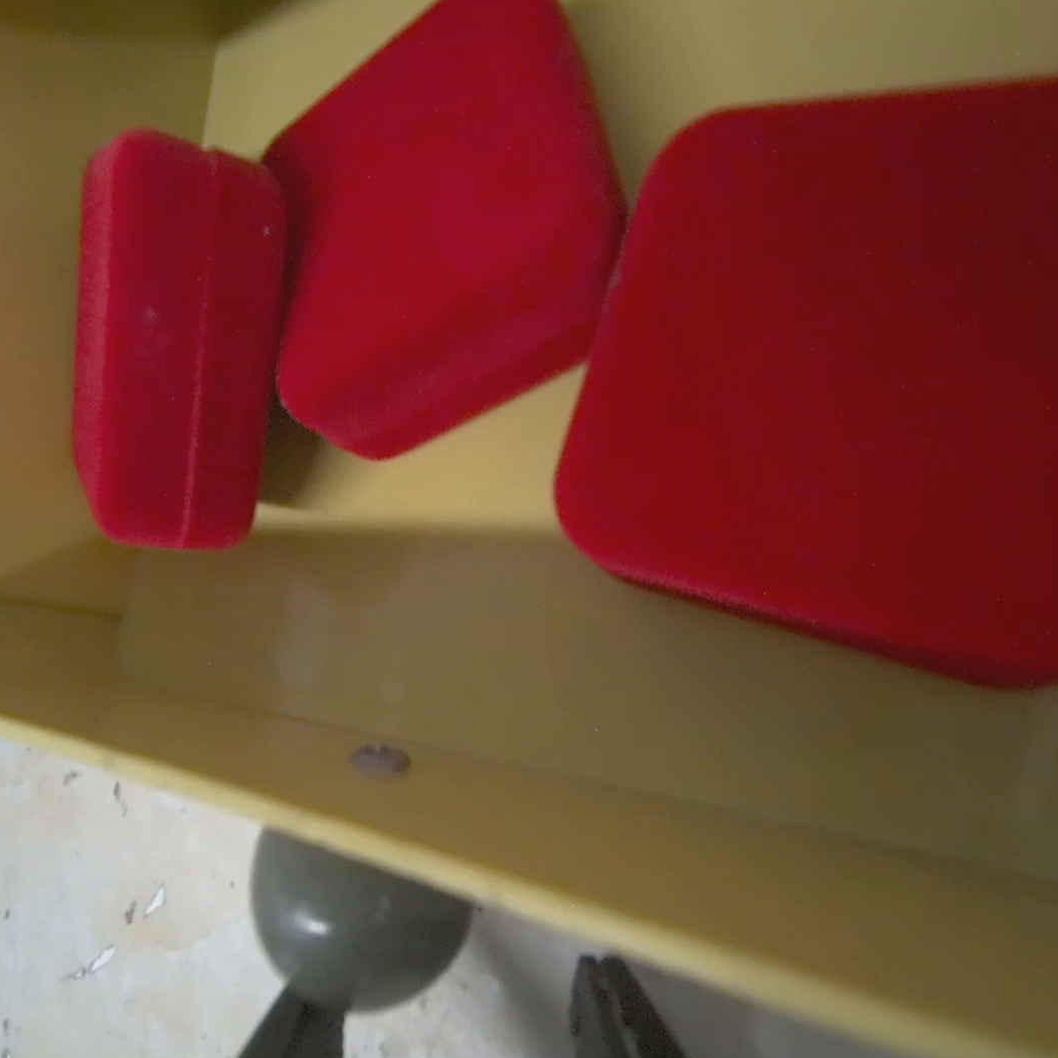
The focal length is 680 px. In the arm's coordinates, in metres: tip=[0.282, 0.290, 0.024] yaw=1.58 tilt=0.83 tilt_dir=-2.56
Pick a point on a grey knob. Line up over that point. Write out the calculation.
Grey knob: pixel (360, 937)
Where the gripper would land: (505, 947)
Error right in the picture ≈ 0.003 m
Error up in the picture ≈ 0.010 m
Picture right, in the arm's axes = (cos(yaw), sin(yaw)) = (cos(1.58), sin(1.58)) = (-0.009, 1.000)
Picture up, in the arm's axes = (-sin(yaw), cos(yaw)) = (-1.000, -0.009)
Move = error right * picture right + error up * picture up = 0.003 * (-0.009, 1.000) + 0.010 * (-1.000, -0.009) = (-0.010, 0.003) m
Goal = tip + move = (0.282, 0.290) + (-0.010, 0.003) = (0.272, 0.293) m
Length of the move = sqrt((-0.010)^2 + 0.003^2) = 0.010 m
Already lined up (within 0.02 m)? 0.010 < 0.02, so yes
